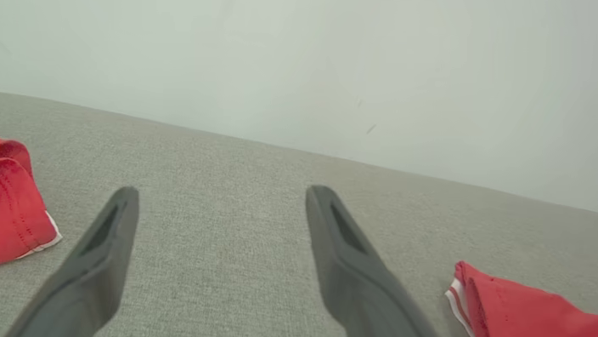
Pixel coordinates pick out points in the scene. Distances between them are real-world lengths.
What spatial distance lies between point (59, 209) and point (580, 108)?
31.31 inches

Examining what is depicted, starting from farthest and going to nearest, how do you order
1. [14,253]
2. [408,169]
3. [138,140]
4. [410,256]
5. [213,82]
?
[408,169]
[213,82]
[138,140]
[410,256]
[14,253]

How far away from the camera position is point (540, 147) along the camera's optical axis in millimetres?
768

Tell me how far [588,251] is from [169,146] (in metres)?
0.449

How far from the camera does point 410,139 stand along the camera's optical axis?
72.0 centimetres

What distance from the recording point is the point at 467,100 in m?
0.708

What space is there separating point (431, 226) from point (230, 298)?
0.231 metres

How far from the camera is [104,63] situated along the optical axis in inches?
22.53

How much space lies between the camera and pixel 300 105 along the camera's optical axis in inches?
25.99

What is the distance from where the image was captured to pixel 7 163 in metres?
0.220

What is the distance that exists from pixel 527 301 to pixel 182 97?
0.501m

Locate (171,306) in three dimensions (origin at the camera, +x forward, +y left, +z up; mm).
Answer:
(226, 74, -80)

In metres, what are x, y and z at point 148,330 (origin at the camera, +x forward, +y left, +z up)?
(0.209, 0.081, -0.089)

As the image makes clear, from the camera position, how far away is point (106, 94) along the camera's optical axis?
1.942ft

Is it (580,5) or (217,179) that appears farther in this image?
(580,5)

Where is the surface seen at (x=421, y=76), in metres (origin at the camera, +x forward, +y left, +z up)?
(0.676, -0.181, 0.139)

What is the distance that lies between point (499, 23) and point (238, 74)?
1.266 feet

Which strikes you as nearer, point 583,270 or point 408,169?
point 583,270

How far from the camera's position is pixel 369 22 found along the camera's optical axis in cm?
62.7

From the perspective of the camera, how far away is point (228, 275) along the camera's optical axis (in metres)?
0.261

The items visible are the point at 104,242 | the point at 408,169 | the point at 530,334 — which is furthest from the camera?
the point at 408,169

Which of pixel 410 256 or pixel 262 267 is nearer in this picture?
pixel 262 267

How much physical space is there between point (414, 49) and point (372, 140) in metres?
0.149
